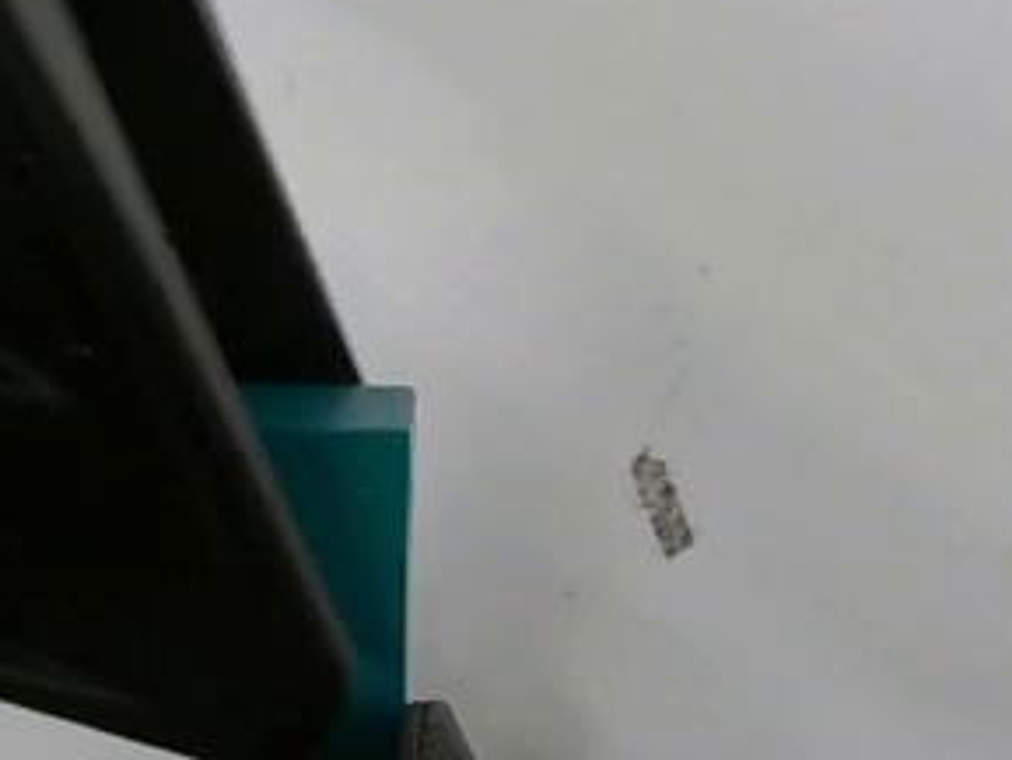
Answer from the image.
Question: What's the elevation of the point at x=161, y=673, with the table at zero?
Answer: approx. 283 millimeters

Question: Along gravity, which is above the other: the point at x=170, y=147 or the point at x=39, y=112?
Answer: the point at x=39, y=112

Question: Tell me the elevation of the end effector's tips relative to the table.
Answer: approx. 236 millimeters

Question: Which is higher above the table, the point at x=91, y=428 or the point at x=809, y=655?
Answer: the point at x=91, y=428

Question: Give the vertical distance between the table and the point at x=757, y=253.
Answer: approx. 0 millimeters

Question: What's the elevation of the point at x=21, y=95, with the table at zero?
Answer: approx. 315 millimeters

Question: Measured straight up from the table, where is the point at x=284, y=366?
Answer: approx. 238 millimeters

